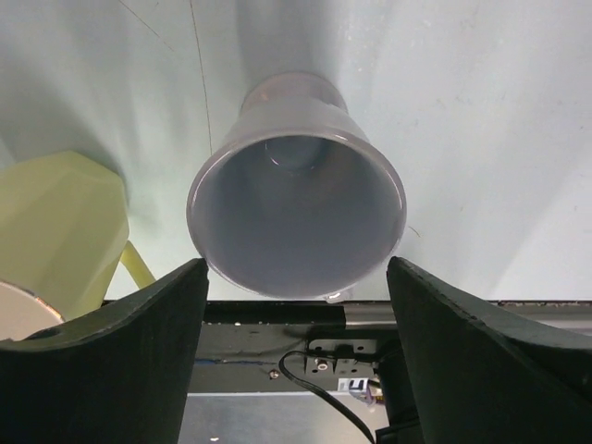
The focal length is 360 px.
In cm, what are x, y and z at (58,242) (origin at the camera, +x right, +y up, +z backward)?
(-10.5, -1.1, -16.0)

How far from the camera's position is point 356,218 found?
0.171 metres

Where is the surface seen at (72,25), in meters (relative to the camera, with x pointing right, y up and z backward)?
(-0.112, 0.096, -0.182)

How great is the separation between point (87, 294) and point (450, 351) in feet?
0.512

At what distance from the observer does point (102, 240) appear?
185mm

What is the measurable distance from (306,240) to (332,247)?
0.014 metres

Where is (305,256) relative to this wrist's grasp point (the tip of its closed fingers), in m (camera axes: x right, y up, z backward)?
(0.006, -0.001, -0.021)

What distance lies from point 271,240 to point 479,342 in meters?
0.112

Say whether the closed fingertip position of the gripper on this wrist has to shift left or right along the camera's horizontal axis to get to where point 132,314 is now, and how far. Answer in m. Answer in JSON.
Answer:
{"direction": "left", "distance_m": 0.039}

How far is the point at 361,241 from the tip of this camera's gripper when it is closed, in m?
0.035

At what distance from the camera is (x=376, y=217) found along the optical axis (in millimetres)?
158

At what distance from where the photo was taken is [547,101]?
0.215 meters

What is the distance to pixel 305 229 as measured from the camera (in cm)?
18.2

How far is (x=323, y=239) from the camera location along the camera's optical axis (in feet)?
0.577

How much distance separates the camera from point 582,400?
5.2 centimetres

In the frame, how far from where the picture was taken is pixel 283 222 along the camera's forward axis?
184 mm

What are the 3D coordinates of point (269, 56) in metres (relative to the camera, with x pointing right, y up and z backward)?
(-0.014, 0.086, -0.194)

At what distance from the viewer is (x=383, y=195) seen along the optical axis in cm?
15.1

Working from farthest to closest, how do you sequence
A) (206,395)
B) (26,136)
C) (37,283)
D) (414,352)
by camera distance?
(206,395) → (26,136) → (37,283) → (414,352)

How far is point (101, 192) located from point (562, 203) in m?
0.312

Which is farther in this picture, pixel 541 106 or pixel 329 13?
pixel 541 106

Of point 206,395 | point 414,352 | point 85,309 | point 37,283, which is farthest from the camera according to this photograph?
point 206,395

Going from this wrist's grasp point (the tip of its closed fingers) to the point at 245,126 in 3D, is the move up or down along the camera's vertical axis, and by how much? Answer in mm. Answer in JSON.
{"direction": "up", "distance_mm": 51}

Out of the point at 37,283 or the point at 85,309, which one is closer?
the point at 37,283

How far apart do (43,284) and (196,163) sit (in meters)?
0.113

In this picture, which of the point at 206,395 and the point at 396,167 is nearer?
the point at 396,167

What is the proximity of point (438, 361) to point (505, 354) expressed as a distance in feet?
0.114
